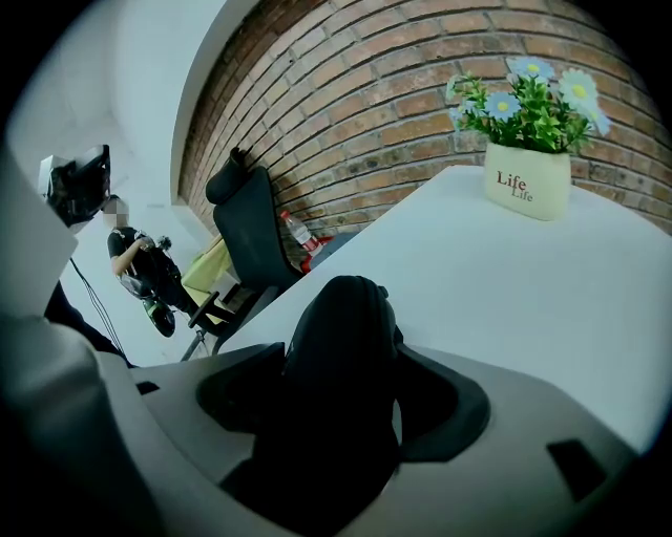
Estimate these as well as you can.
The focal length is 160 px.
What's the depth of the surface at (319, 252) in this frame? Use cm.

About 68.9 cm

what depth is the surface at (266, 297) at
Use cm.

About 47.5 cm

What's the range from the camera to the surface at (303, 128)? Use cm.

About 41.8 cm

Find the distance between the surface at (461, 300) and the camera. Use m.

About 0.107 m

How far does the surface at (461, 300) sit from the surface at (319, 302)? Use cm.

About 11.2 cm

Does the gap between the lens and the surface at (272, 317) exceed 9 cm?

Yes

